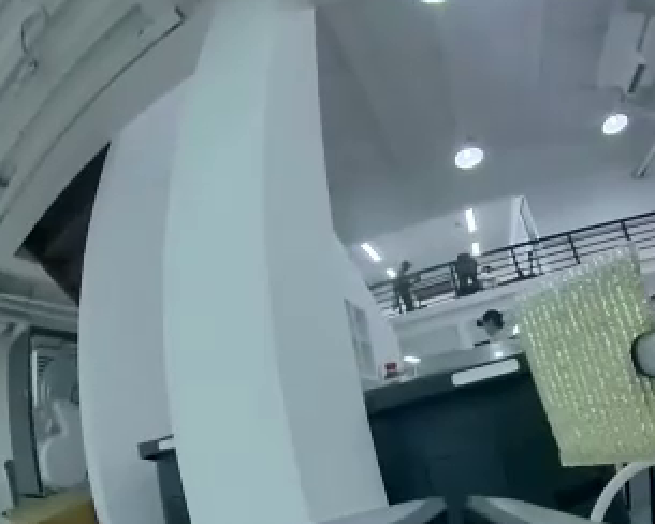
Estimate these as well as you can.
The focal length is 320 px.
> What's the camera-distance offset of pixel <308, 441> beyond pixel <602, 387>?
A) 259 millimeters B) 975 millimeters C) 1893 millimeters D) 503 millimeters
A
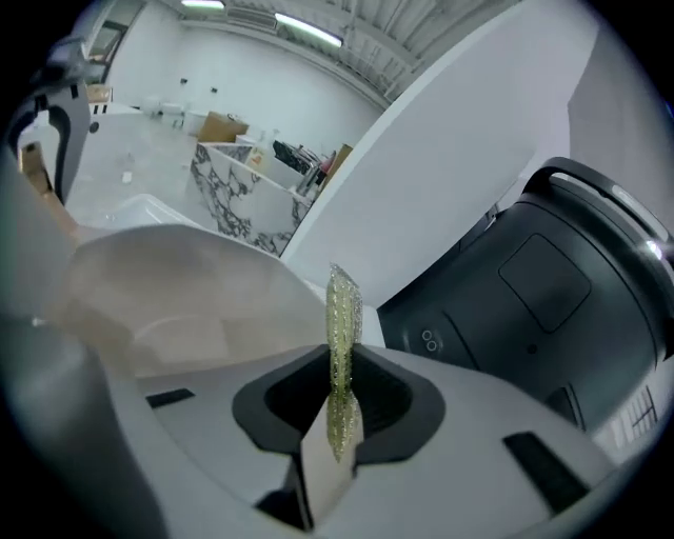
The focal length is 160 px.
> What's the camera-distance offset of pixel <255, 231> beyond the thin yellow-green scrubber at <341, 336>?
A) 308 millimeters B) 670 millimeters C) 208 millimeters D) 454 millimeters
D
